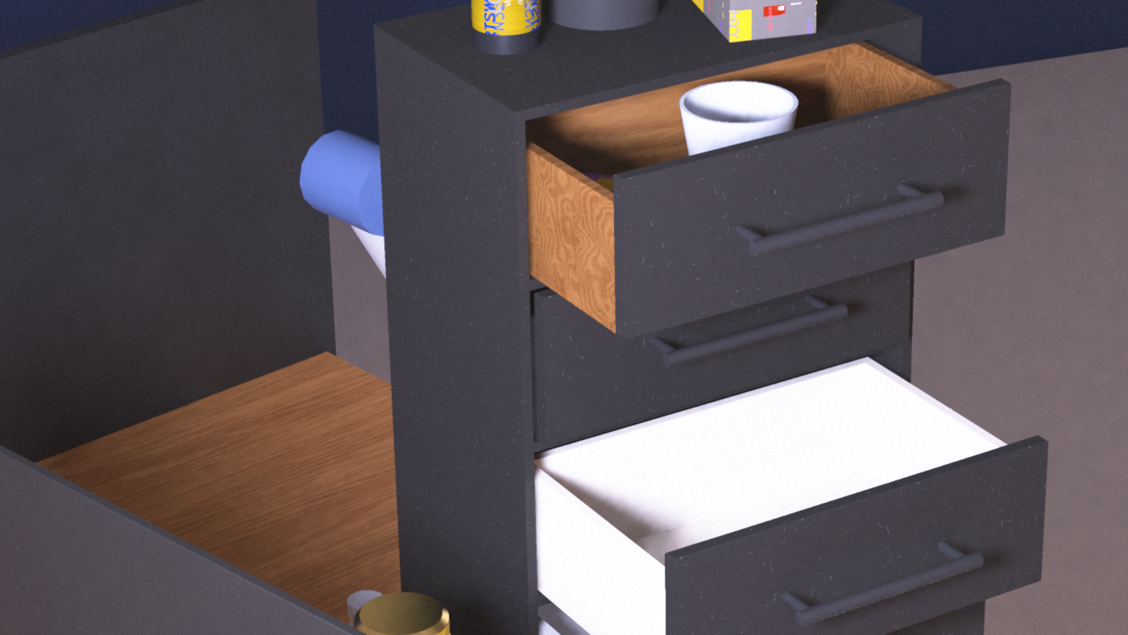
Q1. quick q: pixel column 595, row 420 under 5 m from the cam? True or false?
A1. true

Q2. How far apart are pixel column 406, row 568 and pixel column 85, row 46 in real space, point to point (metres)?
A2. 0.74

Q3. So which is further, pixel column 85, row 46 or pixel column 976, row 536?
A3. pixel column 85, row 46

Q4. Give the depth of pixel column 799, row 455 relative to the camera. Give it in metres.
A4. 2.42

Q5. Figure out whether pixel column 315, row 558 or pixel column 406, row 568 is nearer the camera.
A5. pixel column 406, row 568

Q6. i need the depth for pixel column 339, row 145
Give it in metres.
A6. 2.73

